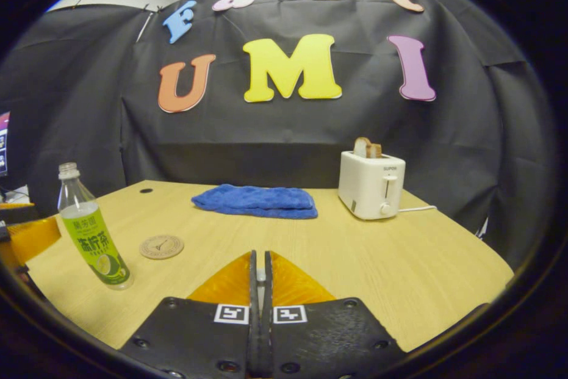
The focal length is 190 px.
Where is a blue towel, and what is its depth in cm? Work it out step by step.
Location: (277, 201)
Edge pixels: (193, 197), (314, 204)
Span in pixels = √((314 - 193)² + (204 - 197)²) = 121 px
True span ≈ 34.4 cm
Distance = focal length × true span / span in pixels = 190 × 34.4 / 121 = 54.0 cm
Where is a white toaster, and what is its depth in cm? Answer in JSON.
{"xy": [372, 176], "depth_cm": 39.8}
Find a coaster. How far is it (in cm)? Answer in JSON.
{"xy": [160, 247], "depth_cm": 31.4}
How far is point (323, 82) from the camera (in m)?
0.591
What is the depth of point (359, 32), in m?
0.491
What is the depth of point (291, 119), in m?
0.652
